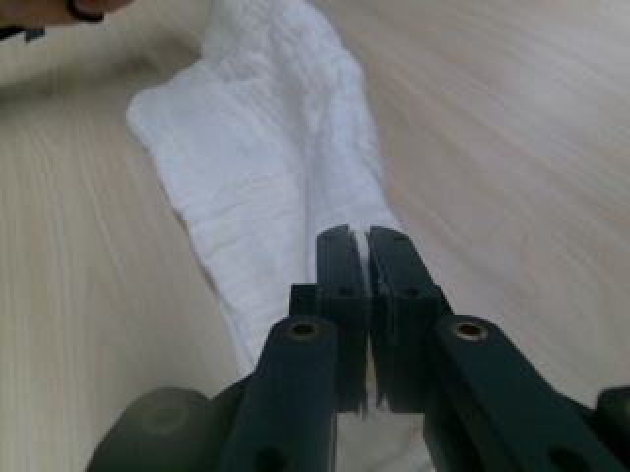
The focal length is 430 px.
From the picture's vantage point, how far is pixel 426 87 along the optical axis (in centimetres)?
26.5

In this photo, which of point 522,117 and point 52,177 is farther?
point 52,177

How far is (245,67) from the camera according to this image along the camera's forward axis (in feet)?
0.892

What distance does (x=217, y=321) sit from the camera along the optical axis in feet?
0.628

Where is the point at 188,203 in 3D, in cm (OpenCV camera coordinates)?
(-6.9, -1.8, 23.4)

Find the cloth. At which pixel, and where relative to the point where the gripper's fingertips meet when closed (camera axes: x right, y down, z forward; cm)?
(270, 148), offset (-3.6, -5.7, 13.6)

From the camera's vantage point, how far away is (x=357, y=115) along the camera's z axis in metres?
0.194

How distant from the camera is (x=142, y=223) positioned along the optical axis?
0.240 m

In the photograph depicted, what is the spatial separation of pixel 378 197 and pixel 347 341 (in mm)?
72

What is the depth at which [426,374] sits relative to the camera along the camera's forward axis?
0.076m

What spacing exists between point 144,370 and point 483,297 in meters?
0.146

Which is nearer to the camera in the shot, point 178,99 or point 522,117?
point 522,117

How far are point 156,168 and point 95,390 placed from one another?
0.134m

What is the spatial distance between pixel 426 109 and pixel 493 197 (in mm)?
77

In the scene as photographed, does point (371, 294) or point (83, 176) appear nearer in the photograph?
point (371, 294)

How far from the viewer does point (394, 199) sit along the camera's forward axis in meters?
0.215

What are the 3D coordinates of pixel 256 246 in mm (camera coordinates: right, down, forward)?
(-28, 5, 207)

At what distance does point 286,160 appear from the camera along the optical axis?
9.44 inches
